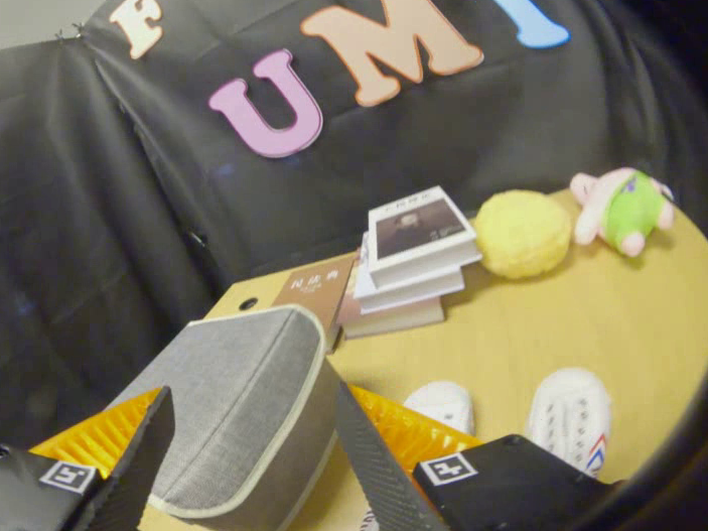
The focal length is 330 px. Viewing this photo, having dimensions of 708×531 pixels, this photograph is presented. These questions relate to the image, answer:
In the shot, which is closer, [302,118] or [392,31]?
[392,31]

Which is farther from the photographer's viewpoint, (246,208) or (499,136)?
(246,208)

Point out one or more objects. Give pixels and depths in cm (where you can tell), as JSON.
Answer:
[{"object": "wooden table", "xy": [564, 320]}, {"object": "grey storage box", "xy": [240, 412], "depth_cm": 22.7}]

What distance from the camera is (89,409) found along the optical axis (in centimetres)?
59.5

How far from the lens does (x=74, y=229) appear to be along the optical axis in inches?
27.09

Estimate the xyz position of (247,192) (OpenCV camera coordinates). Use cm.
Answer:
(-33.8, -27.4, 101.2)

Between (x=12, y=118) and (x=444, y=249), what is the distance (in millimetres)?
1254

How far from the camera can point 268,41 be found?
0.698 m

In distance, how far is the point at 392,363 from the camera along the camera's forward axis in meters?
0.464

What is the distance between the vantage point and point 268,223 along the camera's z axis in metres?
1.060

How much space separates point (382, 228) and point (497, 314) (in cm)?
29.5

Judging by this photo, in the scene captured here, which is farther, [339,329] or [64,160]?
[64,160]

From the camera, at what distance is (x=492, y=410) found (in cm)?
32.7

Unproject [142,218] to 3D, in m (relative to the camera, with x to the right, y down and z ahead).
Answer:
(-0.664, -0.179, 0.889)

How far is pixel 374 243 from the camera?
59.4 centimetres

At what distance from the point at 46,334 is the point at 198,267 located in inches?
23.23

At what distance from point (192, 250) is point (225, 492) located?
3.384ft

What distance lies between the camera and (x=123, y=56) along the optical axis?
76.1 cm
